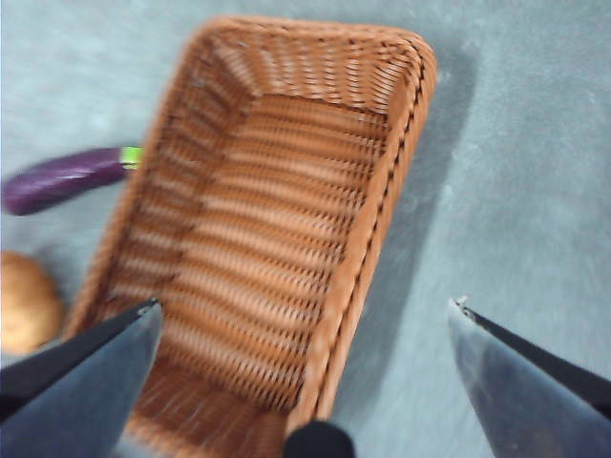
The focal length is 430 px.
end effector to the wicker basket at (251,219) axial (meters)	0.200
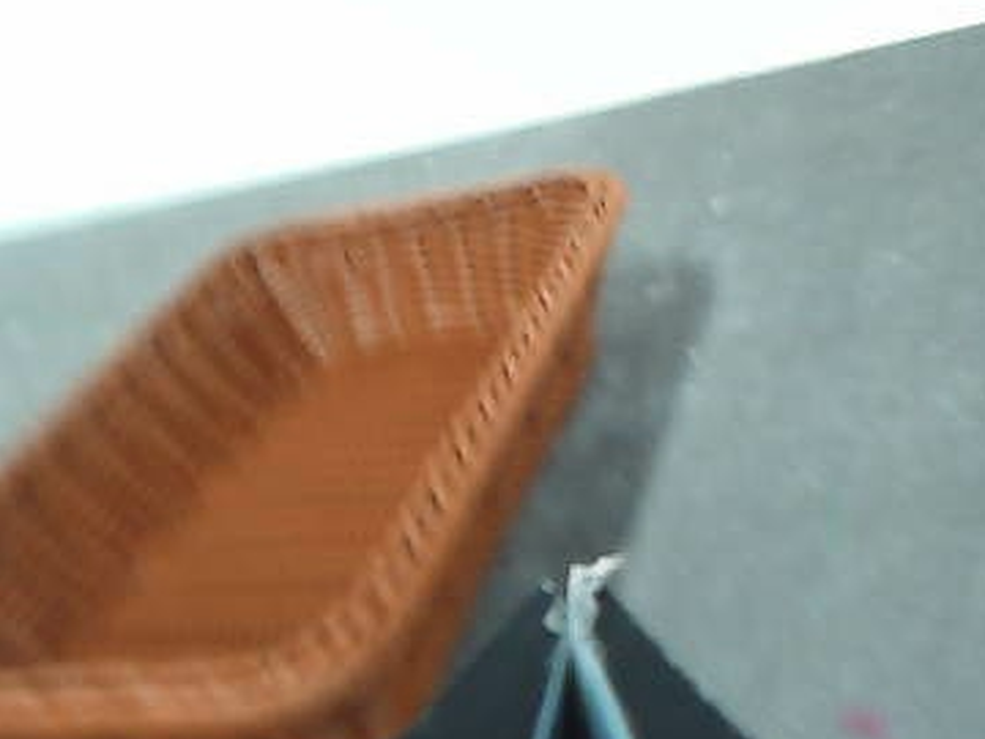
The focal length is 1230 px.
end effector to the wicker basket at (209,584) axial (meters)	0.266
